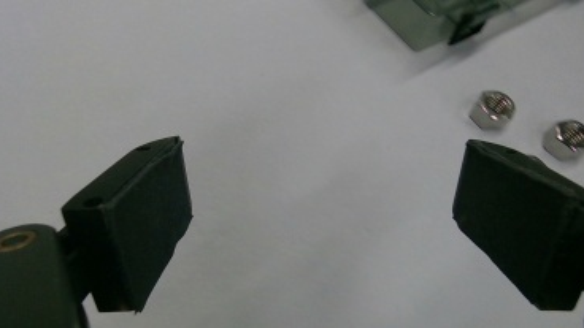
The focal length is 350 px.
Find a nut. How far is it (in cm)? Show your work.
Location: (492, 110)
Edges: (483, 127), (504, 94)
Apparent span = √((504 − 483)² + (127 − 94)²) = 39 px
Physical span ≈ 2.4 cm
Distance = focal length × physical span ÷ apparent span = 350 × 2.4 ÷ 39 = 21.5 cm
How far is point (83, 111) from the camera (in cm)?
19.9
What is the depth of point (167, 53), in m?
0.22
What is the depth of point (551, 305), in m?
0.08
